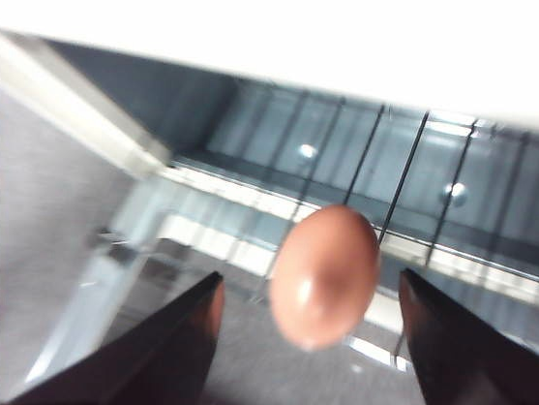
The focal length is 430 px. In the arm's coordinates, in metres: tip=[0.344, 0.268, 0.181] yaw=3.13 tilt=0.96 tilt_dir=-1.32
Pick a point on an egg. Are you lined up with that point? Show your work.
Egg: pixel (325, 273)
Spot straight below the gripper: (403, 365)
Error right in the image ≈ -0.011 m
Error up in the image ≈ 0.021 m
Image right, in the arm's axes = (cos(yaw), sin(yaw)) = (cos(3.13), sin(3.13)) = (-1.000, 0.012)
Image up, in the arm's axes = (-sin(yaw), cos(yaw)) = (-0.012, -1.000)
Move = error right · image right + error up · image up = -0.011 · (-1.000, 0.012) + 0.021 · (-0.012, -1.000) = (0.011, -0.021) m
Target = tip + move = (0.344, 0.268) + (0.011, -0.021) = (0.355, 0.247) m
Distance to move = √(0.011² + (-0.021)²) = 0.024 m
Lined up (within 0.02 m)? 0.024 ≥ 0.02, so no
